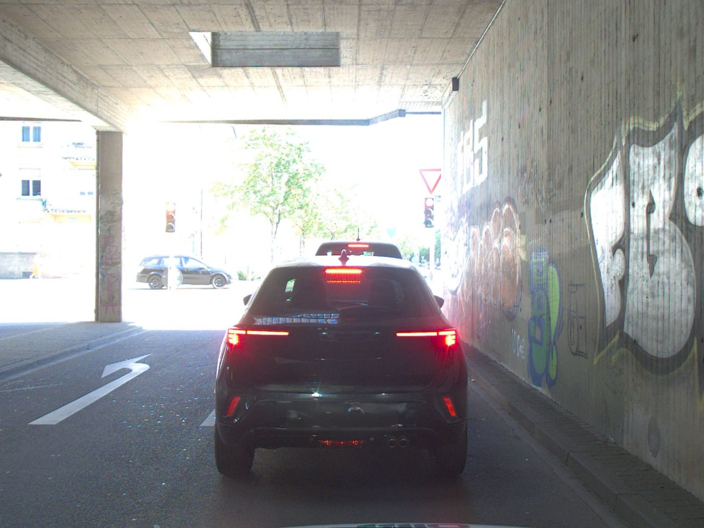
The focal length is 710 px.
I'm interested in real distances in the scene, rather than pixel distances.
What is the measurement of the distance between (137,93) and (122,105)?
104 cm

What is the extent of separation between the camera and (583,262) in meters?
6.65

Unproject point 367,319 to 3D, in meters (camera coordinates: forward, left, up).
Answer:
(4.67, -0.10, -0.35)

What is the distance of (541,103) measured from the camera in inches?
316

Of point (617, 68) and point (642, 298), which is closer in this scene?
point (642, 298)

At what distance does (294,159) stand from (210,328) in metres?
46.5

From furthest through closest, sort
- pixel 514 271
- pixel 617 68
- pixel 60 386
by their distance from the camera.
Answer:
pixel 514 271, pixel 60 386, pixel 617 68

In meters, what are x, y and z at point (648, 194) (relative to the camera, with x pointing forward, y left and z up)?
(5.22, -2.21, 0.49)

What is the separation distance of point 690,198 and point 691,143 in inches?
13.2

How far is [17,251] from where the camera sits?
47.9m

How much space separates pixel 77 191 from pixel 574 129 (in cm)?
4598

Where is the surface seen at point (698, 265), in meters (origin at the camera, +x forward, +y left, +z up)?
(4.48, -2.22, -0.01)

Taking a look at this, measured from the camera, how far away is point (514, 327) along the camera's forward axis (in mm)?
9379

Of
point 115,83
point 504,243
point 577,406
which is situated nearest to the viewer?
point 577,406

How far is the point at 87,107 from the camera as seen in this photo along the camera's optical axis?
13557mm

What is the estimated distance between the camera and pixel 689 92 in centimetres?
458

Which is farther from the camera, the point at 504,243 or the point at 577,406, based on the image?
the point at 504,243

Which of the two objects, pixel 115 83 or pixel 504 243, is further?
pixel 115 83

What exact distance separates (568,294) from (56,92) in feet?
30.5

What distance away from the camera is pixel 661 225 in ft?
16.4

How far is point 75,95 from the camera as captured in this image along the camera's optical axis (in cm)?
1295

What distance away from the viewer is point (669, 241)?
16.0ft

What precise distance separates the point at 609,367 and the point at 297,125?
13.2 m
